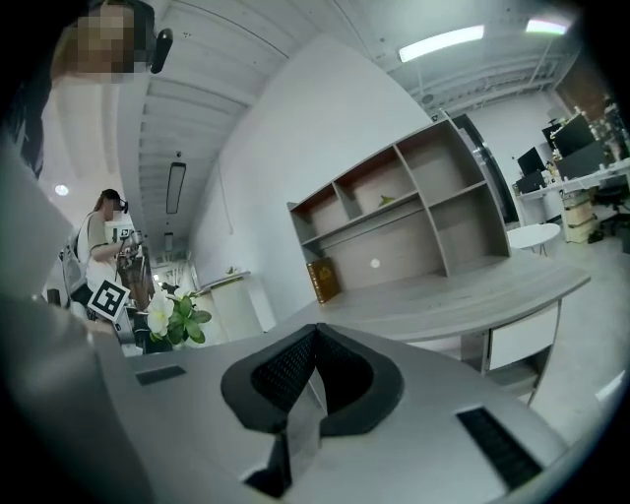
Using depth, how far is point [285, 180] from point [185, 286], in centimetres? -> around 517.8 centimetres
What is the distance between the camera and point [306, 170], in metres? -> around 0.902 metres
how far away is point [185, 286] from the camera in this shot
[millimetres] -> around 3849 millimetres
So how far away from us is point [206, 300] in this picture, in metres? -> around 1.314 metres
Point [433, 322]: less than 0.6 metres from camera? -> yep
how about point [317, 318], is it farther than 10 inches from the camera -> yep
